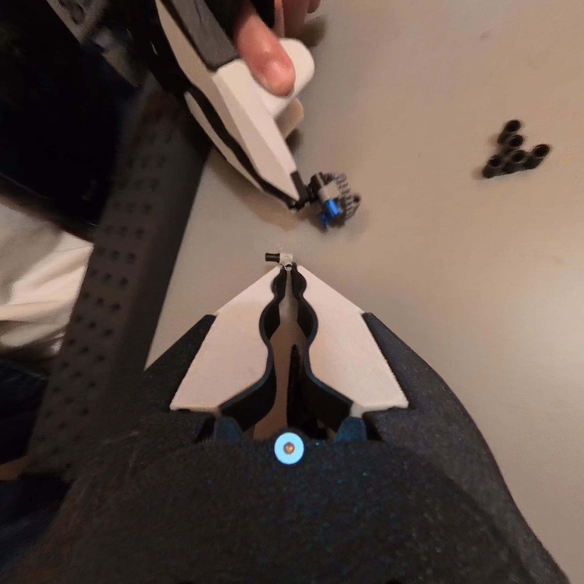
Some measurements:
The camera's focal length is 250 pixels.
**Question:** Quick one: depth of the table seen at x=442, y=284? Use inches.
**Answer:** 4.9 in

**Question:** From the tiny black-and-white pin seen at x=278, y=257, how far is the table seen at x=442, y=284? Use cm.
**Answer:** 9.2 cm

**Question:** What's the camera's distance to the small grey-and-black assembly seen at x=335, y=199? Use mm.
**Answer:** 132 mm

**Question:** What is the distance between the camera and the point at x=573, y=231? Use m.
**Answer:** 0.108 m

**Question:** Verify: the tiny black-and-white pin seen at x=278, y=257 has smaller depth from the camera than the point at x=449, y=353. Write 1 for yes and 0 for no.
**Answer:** 0

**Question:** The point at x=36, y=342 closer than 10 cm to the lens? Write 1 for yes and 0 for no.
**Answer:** 0

